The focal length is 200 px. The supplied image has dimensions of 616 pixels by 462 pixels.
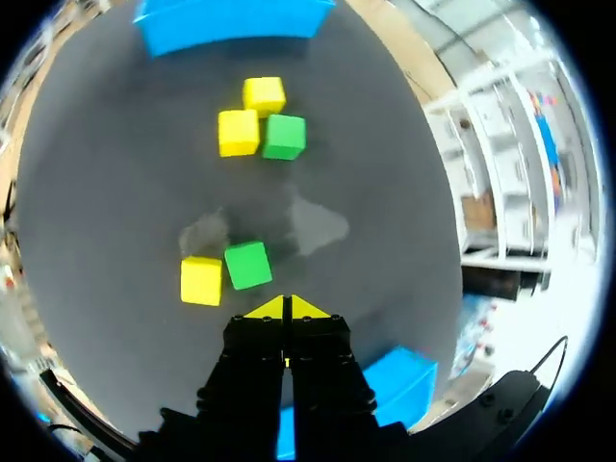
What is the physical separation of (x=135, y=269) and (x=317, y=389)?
181 mm

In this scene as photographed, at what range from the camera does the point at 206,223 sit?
16.2 cm

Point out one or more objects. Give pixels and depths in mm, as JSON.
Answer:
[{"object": "green cube", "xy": [248, 266], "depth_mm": 140}, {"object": "yellow cube", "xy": [201, 279], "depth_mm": 133}]

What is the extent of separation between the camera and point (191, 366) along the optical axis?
150 millimetres

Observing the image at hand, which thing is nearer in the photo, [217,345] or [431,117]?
[217,345]

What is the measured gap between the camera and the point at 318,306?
18.4cm

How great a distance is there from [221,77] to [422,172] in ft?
0.871

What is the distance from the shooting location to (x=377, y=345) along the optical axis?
203 mm

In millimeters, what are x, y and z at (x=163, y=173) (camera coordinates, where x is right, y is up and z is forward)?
(-119, 46, 151)

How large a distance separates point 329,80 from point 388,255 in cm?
21.4

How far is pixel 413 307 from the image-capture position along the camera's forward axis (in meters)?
0.218

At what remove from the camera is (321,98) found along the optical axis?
0.191 m

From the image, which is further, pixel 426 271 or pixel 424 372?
pixel 426 271

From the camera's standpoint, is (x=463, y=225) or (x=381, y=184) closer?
(x=381, y=184)

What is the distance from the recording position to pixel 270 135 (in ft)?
0.487

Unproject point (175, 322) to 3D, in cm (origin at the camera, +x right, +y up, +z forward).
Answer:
(-11.2, -9.2, 15.0)

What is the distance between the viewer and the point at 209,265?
13.5cm

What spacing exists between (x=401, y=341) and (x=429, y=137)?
292mm
